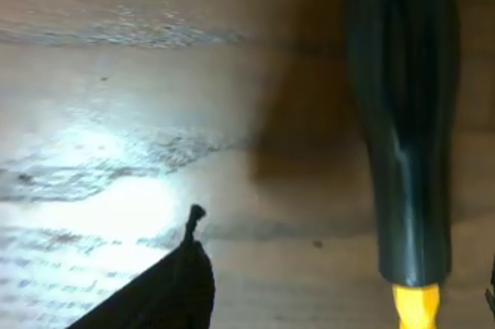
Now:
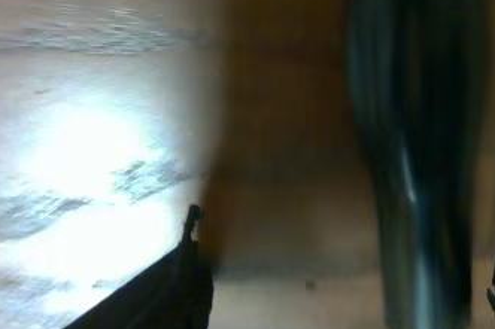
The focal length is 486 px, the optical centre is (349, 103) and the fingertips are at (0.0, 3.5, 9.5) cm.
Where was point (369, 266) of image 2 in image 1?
[368, 226]
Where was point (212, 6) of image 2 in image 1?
[240, 10]
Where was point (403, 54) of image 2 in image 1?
[388, 45]
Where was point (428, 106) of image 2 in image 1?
[409, 86]
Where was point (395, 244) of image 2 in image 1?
[389, 209]
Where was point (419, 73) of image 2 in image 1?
[401, 60]
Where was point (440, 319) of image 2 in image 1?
[425, 264]
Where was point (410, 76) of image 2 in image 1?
[394, 63]
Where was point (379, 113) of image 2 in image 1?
[373, 98]
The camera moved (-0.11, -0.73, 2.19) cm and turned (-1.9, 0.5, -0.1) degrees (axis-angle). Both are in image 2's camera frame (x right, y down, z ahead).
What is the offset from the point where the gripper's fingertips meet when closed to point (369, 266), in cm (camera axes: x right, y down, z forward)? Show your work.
Match in image 1: (368, 226)
Lens distortion: small
Corrected for the turn = (368, 226) rotated by (1.9, -0.5, 0.1) degrees = (363, 209)
Parallax in y = 209 - 266 = -57 px
Pixels from centre = 209 - 103 = 106 px
Depth = (focal length · move down - pixels from centre · move ahead) / parallax = (486 · (-0.73) - 106 · 2.19) / (-57) = (-354.78 - 232.14) / (-57) = -586.92 / (-57) = 10.3 cm
Right of the camera = (x - centre x) · depth / focal length = (369 - 349) · 10.3 / 486 = 0.4 cm
Down from the camera = (y - centre y) · depth / focal length = (266 - 103) · 10.3 / 486 = 3.5 cm
Offset = (right, down, depth) - fingertips = (0.4, 3.5, 10.3) - (0.0, 3.5, 9.5) = (0.4, 0.0, 0.8) cm
Would the fingertips close on that exact spot? maybe
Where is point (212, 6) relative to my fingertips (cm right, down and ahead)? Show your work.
Match in image 1: (240, 10)
Lens distortion: small
Corrected for the turn = (240, 10) rotated by (1.9, -0.5, 0.1) degrees = (235, -7)
Parallax in x = 235 - 212 = 23 px
Pixels from centre = 235 - 349 = -114 px
Depth = (focal length · move right - pixels from centre · move ahead) / parallax = (486 · (-0.11) - (-114) · 2.19) / 23 = (-53.46 - (-249.66)) / 23 = 196.2 / 23 = 8.5 cm
Right of the camera = (x - centre x) · depth / focal length = (212 - 349) · 8.5 / 486 = -2.4 cm
Down from the camera = (y - centre y) · depth / focal length = (6 - 103) · 8.5 / 486 = -1.7 cm
Offset = (right, down, depth) - fingertips = (-2.4, -1.7, 8.5) - (0.0, 3.5, 9.5) = (-2.4, -5.2, -1.0) cm
Would the fingertips close on that exact spot? no
